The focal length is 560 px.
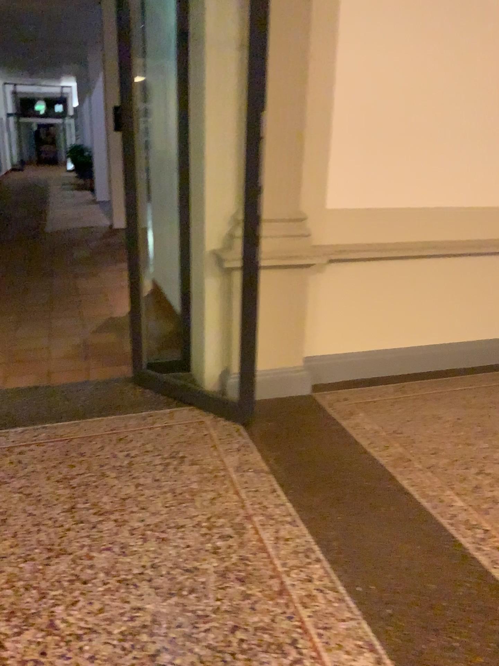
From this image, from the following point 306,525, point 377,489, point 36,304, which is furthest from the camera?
point 36,304

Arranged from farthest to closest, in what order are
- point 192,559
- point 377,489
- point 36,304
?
point 36,304 > point 377,489 > point 192,559

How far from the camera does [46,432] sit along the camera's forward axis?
9.32ft

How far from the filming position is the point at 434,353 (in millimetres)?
3846

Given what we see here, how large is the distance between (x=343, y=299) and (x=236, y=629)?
223 cm

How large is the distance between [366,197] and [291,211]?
0.52m

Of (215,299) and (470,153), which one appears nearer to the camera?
(215,299)

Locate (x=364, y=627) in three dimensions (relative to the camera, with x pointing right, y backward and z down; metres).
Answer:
(0.36, -1.75, 0.95)

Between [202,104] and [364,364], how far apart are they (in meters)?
1.91

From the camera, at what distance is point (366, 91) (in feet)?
10.4

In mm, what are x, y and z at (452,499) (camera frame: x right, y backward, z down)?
(884, -2410, 753)

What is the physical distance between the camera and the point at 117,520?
220cm

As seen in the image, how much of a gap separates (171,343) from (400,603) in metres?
2.66

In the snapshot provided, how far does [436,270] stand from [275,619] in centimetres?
262

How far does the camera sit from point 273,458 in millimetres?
2701

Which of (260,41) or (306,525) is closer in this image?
(306,525)

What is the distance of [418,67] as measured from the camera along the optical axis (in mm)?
3227

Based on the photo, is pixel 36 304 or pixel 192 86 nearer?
pixel 192 86

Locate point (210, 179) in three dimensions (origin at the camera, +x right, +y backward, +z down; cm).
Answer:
(-21, -301, -79)

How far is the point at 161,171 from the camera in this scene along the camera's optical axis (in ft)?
15.8

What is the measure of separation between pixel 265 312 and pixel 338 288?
0.56 metres

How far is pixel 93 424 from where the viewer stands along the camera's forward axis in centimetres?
294

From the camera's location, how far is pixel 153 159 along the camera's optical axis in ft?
15.9
